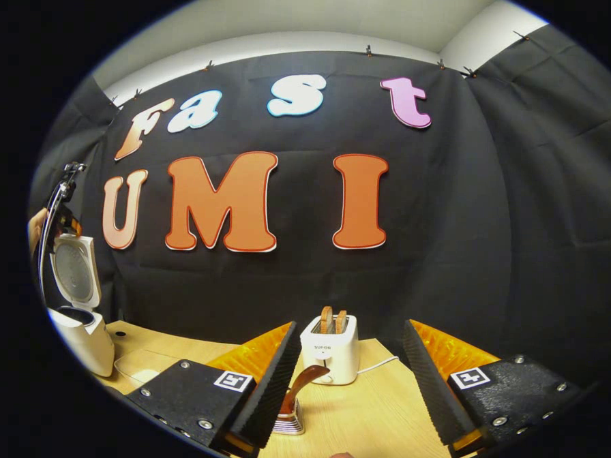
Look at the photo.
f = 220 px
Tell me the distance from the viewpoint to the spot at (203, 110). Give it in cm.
62.2 cm.
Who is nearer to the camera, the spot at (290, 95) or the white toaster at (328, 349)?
The white toaster at (328, 349).
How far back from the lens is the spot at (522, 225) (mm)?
429 mm.
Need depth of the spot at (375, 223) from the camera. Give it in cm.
61.3 cm.
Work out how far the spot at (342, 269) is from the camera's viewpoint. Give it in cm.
61.8 cm.
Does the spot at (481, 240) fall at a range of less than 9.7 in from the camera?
No.
